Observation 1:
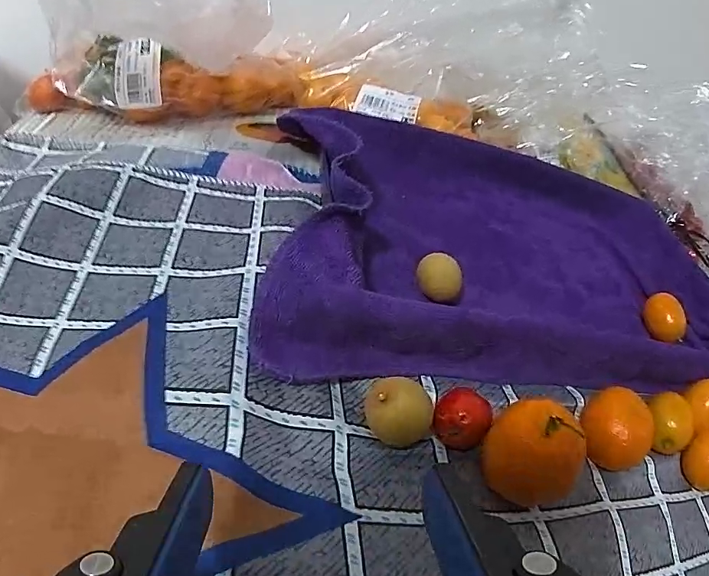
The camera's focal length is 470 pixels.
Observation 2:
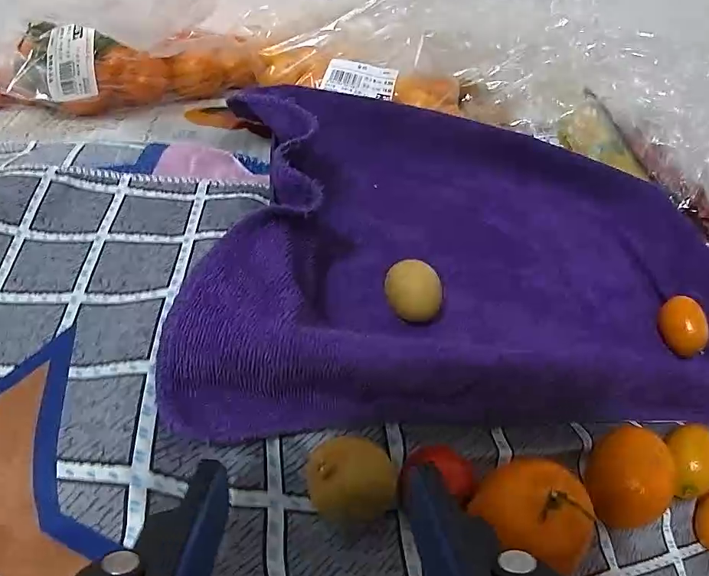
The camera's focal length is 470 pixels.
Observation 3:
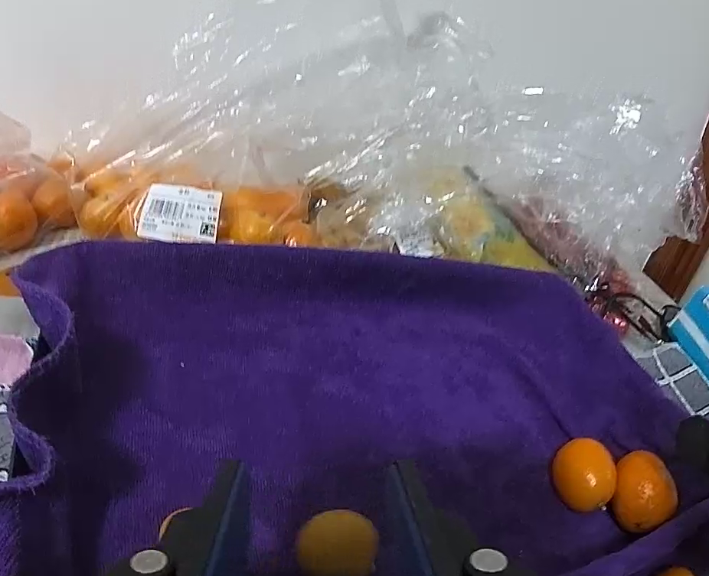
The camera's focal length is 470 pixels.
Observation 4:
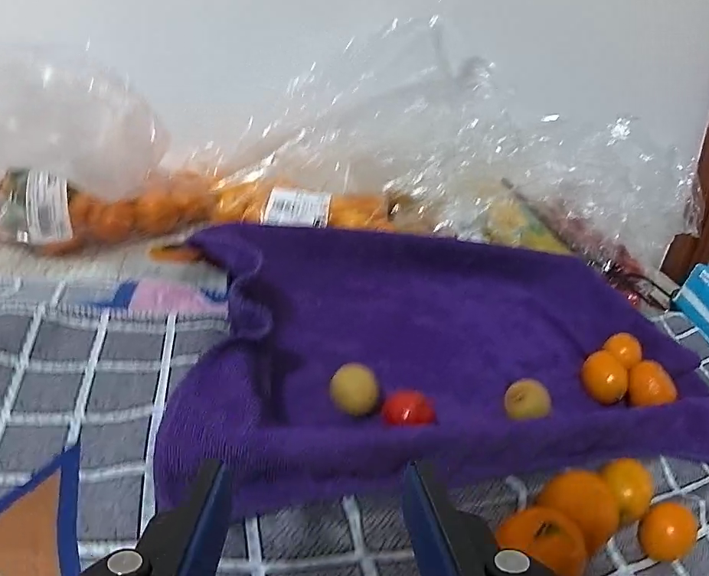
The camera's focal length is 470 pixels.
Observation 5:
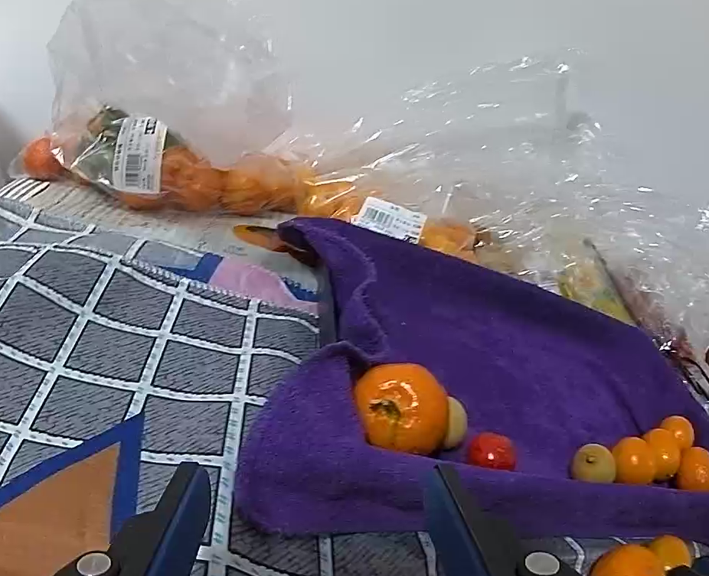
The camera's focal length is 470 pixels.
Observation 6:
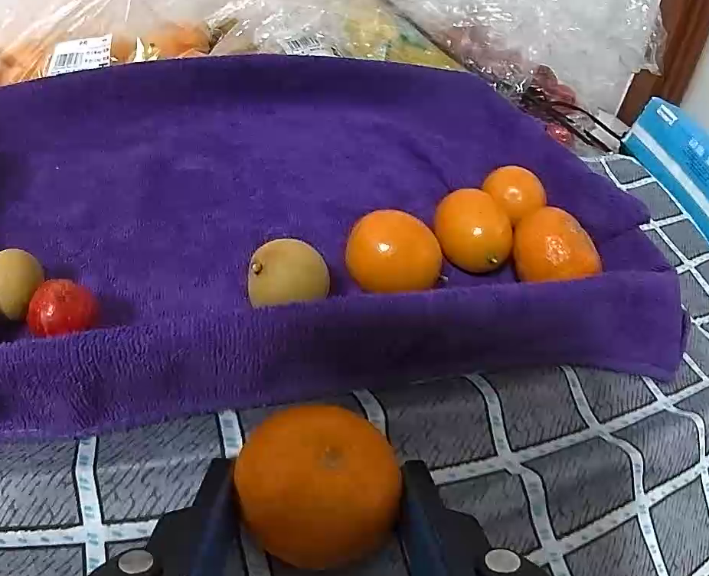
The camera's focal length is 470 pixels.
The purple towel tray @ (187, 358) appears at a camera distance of 10.9 cm.
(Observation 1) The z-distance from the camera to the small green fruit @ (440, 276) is 23.5 cm.
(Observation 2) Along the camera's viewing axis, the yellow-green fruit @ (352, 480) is 12.3 cm out.
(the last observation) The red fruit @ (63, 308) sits 12.0 cm from the camera.
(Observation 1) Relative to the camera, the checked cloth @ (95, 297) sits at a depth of 19.4 cm.
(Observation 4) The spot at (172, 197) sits 39.4 cm from the camera.
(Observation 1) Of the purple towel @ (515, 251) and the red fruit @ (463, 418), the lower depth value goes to the red fruit.
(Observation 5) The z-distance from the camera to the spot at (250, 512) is 14.1 cm.
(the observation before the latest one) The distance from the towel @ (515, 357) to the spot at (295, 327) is 16.3 cm.
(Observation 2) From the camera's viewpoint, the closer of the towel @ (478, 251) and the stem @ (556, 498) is the stem.
